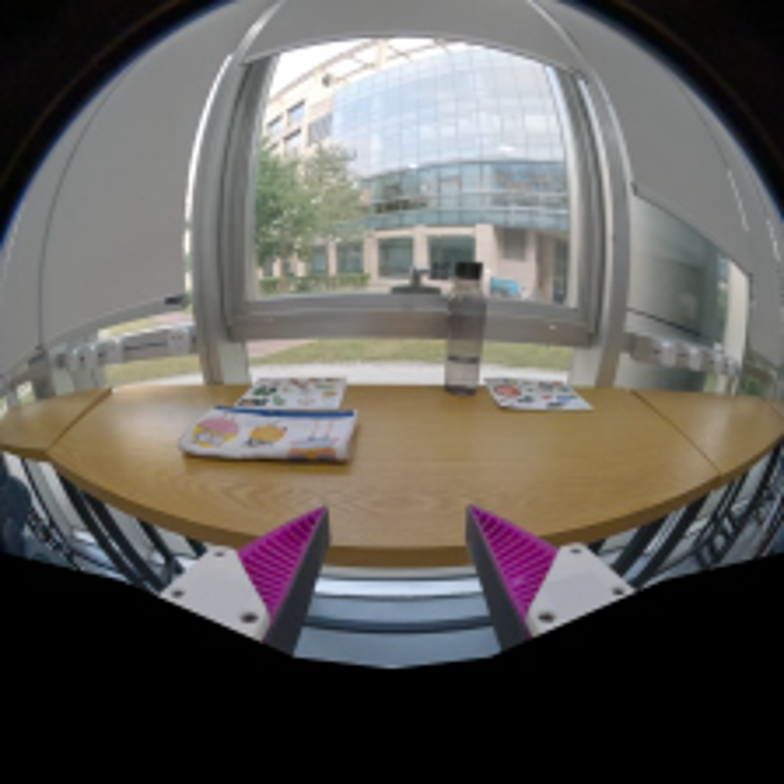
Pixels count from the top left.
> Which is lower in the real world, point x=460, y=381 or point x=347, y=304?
point x=460, y=381
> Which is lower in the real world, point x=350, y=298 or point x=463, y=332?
point x=463, y=332
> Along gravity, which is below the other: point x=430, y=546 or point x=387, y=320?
point x=430, y=546
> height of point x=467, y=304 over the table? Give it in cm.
17.5 cm
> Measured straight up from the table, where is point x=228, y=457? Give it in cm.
0.0 cm
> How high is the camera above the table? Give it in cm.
24.6 cm
